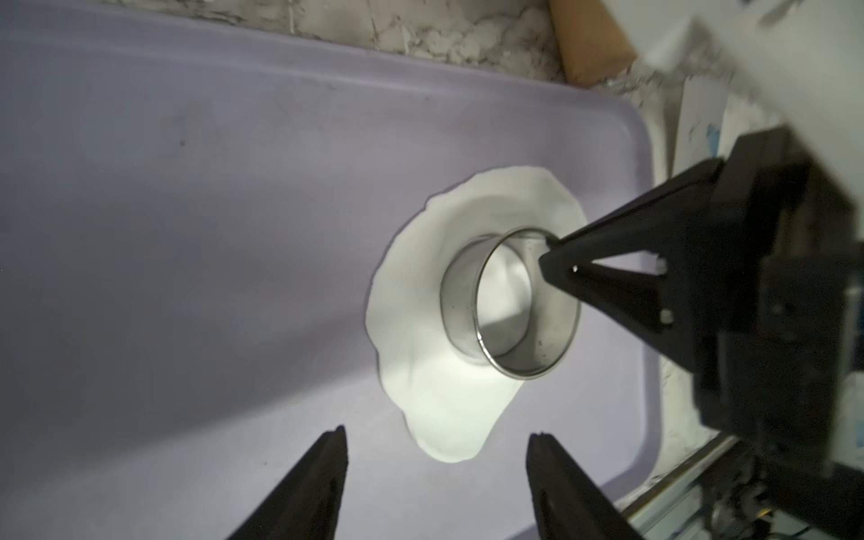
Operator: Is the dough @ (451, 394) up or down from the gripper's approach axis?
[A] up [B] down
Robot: B
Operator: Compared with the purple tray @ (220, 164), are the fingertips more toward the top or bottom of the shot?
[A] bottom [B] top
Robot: A
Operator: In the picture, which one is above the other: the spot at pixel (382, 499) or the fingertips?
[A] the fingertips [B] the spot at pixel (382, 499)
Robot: A
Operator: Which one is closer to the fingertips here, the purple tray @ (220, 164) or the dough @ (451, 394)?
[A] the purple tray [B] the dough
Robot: B
